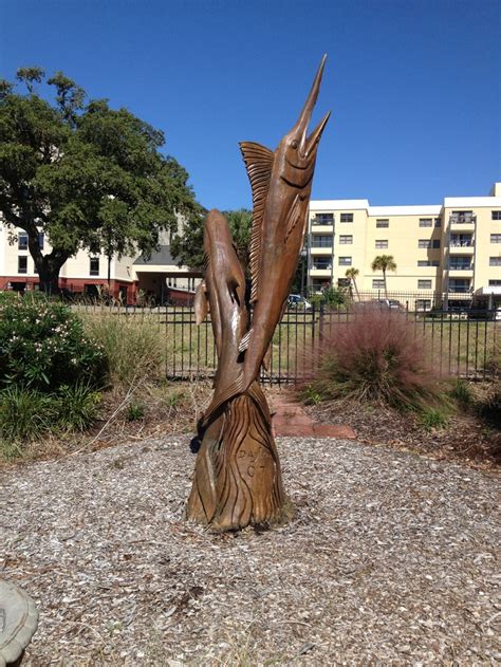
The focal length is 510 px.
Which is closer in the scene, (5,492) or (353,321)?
(5,492)

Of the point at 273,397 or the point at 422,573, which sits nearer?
the point at 422,573

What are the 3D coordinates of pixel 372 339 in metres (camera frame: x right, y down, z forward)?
(1.64, 0.08, 6.83)

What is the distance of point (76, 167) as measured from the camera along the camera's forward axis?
22047 mm

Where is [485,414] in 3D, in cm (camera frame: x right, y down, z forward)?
(300, 104, 650)

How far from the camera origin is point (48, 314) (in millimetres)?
6137

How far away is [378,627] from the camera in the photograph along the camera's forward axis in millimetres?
2295

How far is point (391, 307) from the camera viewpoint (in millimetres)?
8305

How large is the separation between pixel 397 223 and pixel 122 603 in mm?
54976

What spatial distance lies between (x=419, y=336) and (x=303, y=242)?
453 cm

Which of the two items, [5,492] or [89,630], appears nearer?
[89,630]

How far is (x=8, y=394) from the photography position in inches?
225

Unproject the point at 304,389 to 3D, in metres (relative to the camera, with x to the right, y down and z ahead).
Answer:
(0.78, 0.80, 7.28)

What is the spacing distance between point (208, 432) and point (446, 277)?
51.3m

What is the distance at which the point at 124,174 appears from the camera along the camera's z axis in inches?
914

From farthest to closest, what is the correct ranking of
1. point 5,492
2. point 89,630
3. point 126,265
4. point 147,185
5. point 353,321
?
1. point 126,265
2. point 147,185
3. point 353,321
4. point 5,492
5. point 89,630

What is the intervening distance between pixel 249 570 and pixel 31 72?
28114 mm

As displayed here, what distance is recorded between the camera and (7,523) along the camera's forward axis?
3.41 meters

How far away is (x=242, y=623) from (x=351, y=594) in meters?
0.59

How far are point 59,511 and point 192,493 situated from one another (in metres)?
0.97

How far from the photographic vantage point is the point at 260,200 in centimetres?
324

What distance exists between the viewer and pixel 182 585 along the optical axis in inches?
103

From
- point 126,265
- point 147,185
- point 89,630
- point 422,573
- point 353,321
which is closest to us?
point 89,630
